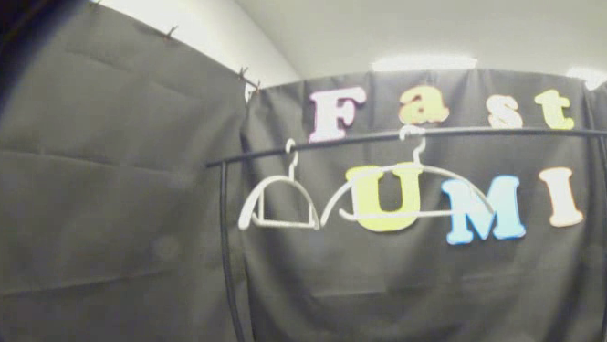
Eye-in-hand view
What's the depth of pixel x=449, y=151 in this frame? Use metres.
1.158m

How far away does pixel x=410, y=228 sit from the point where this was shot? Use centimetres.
111.0cm

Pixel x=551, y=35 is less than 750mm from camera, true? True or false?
False

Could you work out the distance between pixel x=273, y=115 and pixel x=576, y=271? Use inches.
68.5in

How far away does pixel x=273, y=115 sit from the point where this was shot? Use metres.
1.568m

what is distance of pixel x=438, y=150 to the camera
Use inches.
46.3in

